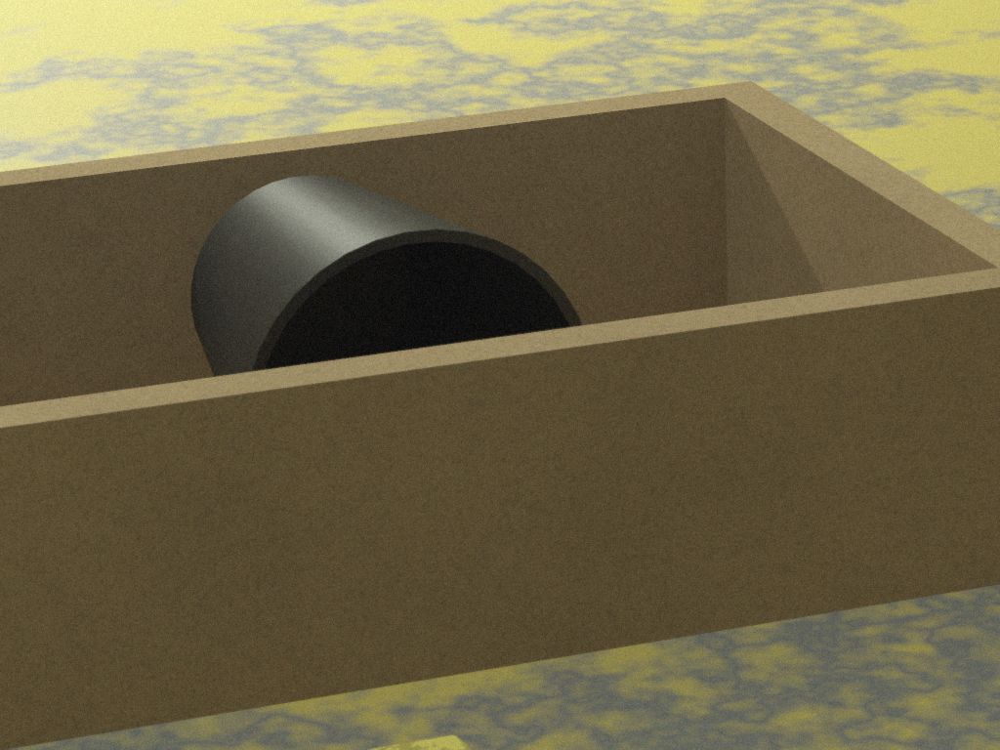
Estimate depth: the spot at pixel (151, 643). Approximately 852 mm
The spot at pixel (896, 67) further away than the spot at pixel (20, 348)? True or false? True
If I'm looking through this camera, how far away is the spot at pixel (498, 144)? Approximately 1046 mm
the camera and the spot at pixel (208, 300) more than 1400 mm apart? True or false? False
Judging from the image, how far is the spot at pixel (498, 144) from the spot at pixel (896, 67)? Approximately 371 mm
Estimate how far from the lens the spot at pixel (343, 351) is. Approximately 1009 mm
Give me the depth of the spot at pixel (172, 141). Approximately 1323 mm
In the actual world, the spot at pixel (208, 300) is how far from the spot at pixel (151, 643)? Approximately 138 mm
